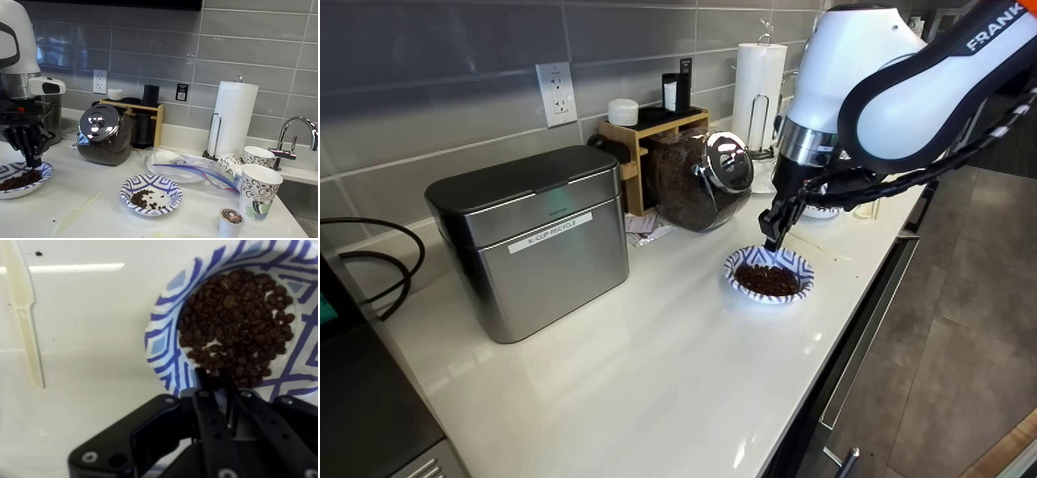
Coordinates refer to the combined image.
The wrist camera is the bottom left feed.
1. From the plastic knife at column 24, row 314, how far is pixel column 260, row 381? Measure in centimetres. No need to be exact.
Somewhere around 22 centimetres.
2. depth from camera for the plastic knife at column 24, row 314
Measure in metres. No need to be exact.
It's roughly 0.21 metres from the lens.
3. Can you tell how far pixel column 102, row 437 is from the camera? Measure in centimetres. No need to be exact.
Its depth is about 9 centimetres.
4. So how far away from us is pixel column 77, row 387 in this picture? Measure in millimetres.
249 millimetres, roughly.
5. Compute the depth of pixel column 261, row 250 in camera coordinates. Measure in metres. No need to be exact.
0.15 metres or so.
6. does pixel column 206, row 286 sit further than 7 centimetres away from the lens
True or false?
true
